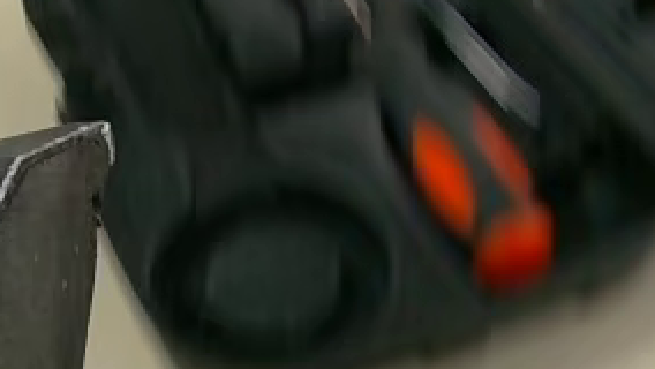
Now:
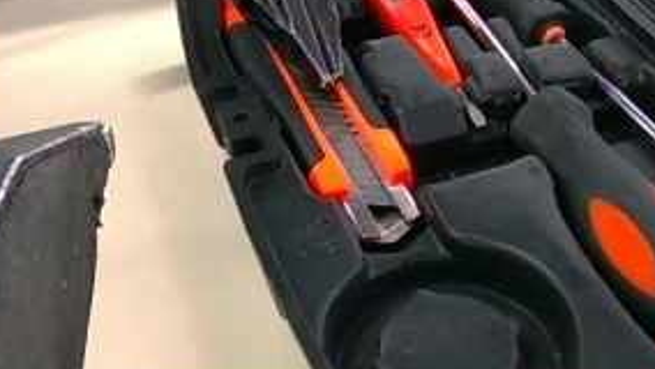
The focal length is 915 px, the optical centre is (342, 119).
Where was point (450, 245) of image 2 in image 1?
[277, 175]
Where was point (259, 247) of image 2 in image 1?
hidden
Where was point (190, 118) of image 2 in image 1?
[25, 51]
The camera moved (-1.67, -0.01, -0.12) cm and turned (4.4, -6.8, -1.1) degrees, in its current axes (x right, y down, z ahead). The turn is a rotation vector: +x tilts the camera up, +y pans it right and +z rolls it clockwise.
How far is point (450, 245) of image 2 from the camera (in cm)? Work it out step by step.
Match in image 1: (277, 175)
Lens distortion: small
With the camera's turn undone = (277, 175) rotated by (-4.4, 6.8, 1.1) degrees = (384, 246)
Disparity in x = 384 - 450 = -66 px
Pixels from centre = 384 - 342 = 42 px
Depth = (focal length * move right - pixels from centre * move ahead) / disparity = (915 * (-1.67) - 42 * (-0.12)) / (-66) = (-1528.05 - (-5.04)) / (-66) = -1523.01 / (-66) = 23.1 cm
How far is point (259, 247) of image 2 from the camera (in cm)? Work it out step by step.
Match in image 1: hidden, so can't triangulate
Estimated depth ≈ 23.3 cm
